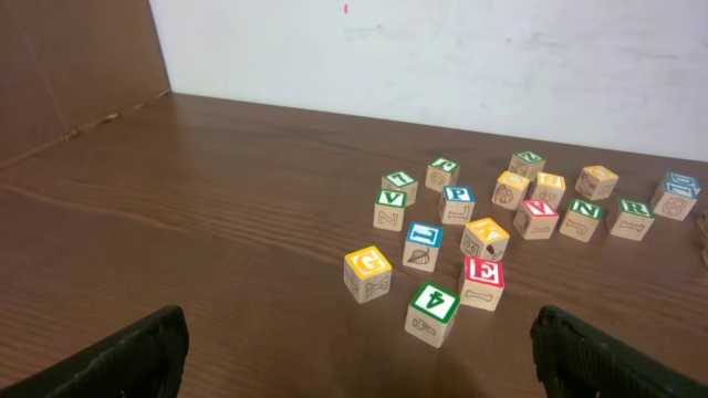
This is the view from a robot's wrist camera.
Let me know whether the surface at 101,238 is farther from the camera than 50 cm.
no

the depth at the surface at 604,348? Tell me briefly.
Roughly 7.0 cm from the viewpoint.

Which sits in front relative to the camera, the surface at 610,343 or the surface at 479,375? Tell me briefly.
The surface at 610,343, it seems.

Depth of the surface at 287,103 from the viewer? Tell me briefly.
Somewhere near 65.5 cm.

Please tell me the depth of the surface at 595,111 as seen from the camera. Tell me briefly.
Somewhere near 53.4 cm.

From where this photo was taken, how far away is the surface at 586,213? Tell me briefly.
36.3 cm, roughly.

